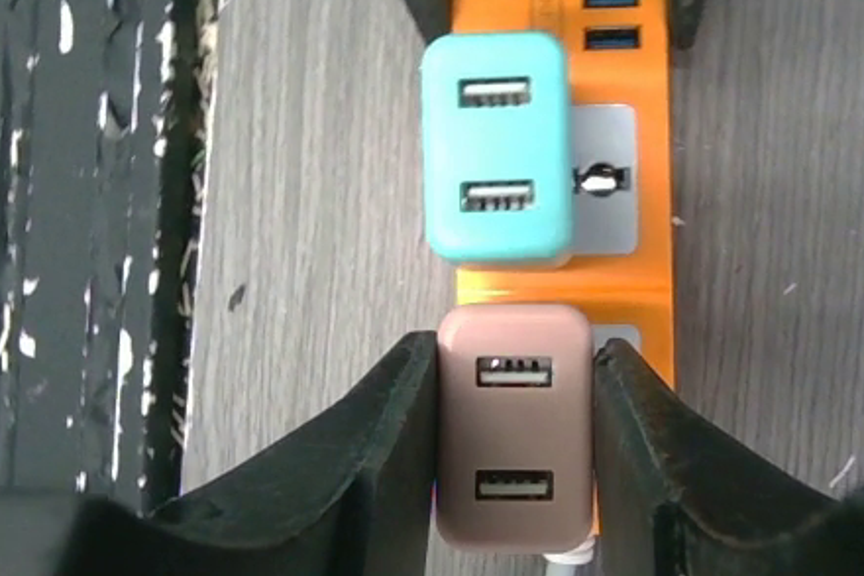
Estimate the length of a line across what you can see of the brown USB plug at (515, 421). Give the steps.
Actual size ~ 3.9 cm
Edge pixels: (515, 305), (515, 553)
Size in pixels = 553 - 305 = 248 px
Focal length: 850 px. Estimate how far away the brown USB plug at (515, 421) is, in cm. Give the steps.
Depth = focal length * actual size / size in pixels = 850 * 3.9 / 248 = 13.4 cm
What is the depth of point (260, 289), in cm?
23.0
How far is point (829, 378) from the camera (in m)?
0.217
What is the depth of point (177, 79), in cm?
23.2
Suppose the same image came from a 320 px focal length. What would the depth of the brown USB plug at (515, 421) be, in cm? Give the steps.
Depth = focal length * actual size / size in pixels = 320 * 3.9 / 248 = 5.0 cm
